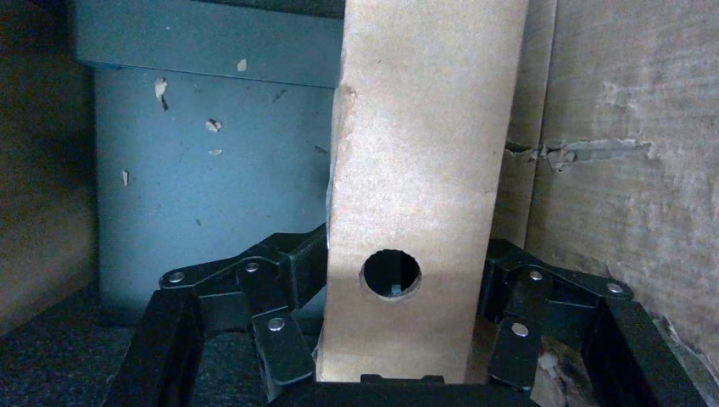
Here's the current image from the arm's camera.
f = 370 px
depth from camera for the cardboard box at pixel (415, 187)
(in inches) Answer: 4.6 inches
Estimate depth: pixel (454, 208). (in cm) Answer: 11.8 centimetres
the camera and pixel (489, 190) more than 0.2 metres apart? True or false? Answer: false
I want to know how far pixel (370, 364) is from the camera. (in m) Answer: 0.126 metres
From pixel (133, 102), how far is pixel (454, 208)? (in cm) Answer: 23.9 centimetres
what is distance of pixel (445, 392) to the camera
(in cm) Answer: 7.1 centimetres
